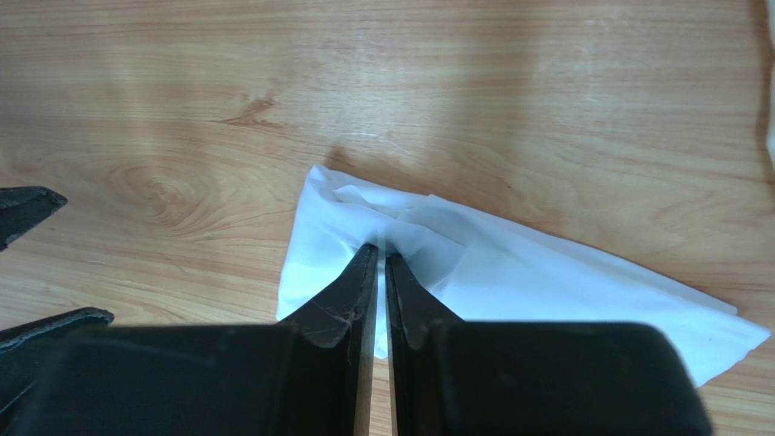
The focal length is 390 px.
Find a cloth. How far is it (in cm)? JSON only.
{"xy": [507, 273], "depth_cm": 14.5}
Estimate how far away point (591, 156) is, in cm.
12.0
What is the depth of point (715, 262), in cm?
12.6
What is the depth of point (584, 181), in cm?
12.4
